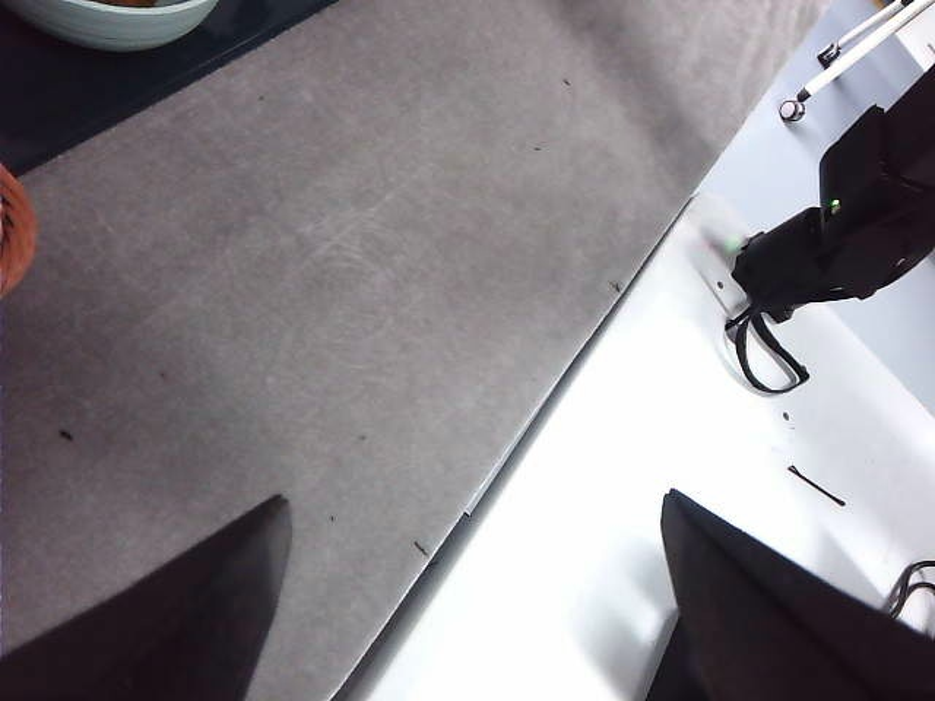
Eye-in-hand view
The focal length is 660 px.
the dark rectangular plate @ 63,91 height off gripper centerline, wrist view: up by 8 centimeters
the bowl @ 111,28 height off gripper centerline, wrist view: up by 10 centimeters
TCP advance needed to reach the bowl @ 111,28: 21 centimeters
the bowl @ 111,28 L/R of the gripper: left
sideways move to the dark rectangular plate: left by 19 centimeters
TCP to the dark rectangular plate along tool axis: 22 centimeters
